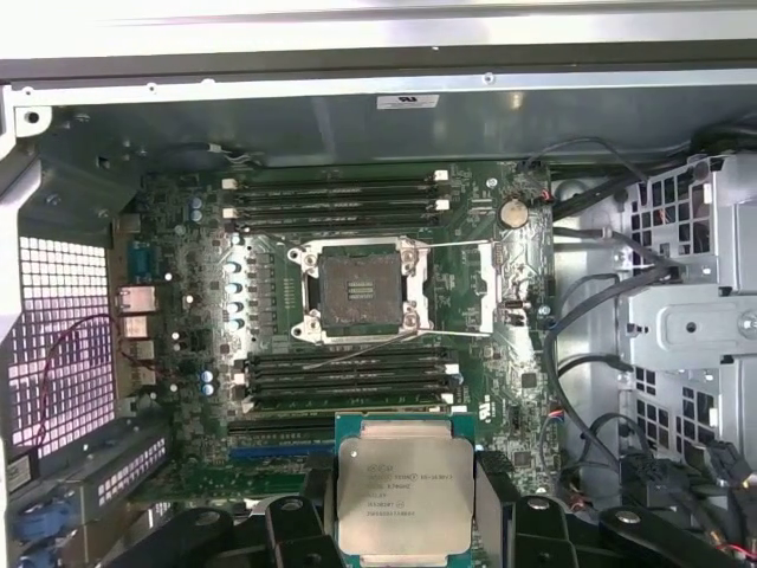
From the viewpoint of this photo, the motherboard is 34.2 centimeters away.
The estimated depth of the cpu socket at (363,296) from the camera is 34.1 centimeters.
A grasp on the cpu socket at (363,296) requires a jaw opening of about 8.7 centimeters.
